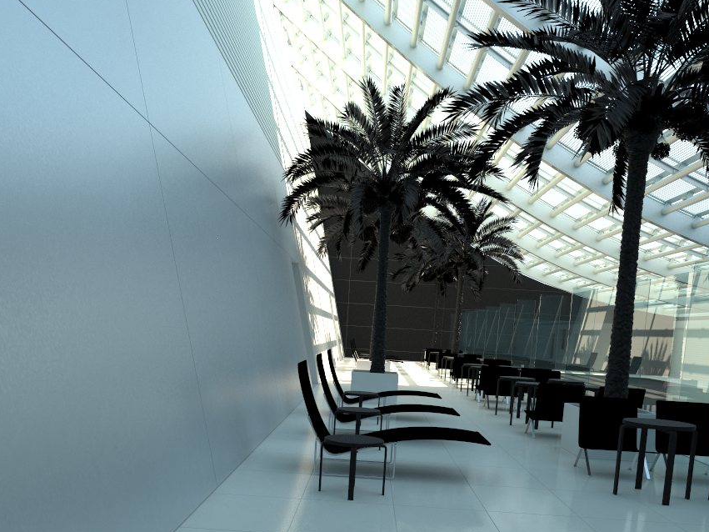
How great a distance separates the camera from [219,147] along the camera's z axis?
10.3m

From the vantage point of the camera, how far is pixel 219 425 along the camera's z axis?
23.0 ft

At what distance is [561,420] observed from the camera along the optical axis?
11.2m

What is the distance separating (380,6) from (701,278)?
15.4m

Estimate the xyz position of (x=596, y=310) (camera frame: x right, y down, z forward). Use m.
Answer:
(4.98, 0.92, 15.20)

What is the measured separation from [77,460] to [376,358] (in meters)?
12.3

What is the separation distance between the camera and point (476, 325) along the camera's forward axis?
2936 centimetres

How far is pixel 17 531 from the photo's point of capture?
2.91 metres

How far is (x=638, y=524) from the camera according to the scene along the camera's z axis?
19.6ft

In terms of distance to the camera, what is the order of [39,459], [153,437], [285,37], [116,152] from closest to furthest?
[39,459] → [153,437] → [116,152] → [285,37]

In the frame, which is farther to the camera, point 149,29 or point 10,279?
point 149,29

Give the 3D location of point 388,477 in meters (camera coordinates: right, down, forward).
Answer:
(0.36, 2.15, 7.26)

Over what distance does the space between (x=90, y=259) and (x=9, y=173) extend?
922mm

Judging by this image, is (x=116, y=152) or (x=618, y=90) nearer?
(x=116, y=152)

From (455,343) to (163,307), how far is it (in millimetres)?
23768

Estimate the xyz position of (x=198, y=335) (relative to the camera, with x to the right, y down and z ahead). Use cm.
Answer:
(-149, 65, 693)

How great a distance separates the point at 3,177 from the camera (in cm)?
363

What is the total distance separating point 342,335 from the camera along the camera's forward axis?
133ft

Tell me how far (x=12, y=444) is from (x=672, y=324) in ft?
34.1

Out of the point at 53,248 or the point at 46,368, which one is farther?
the point at 53,248

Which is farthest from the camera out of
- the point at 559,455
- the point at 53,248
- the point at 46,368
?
the point at 559,455

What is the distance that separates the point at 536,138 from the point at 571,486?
4239 millimetres

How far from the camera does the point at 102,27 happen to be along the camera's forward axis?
5.89m
